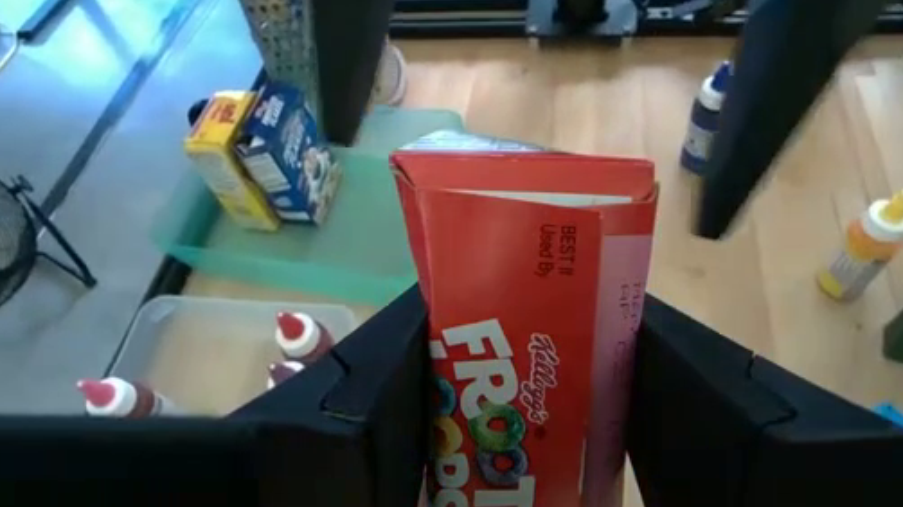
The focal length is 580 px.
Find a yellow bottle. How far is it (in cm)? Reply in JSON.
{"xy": [878, 231], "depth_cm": 39.5}
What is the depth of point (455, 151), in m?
0.088
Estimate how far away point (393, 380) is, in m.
0.068
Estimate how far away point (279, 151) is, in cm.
49.2
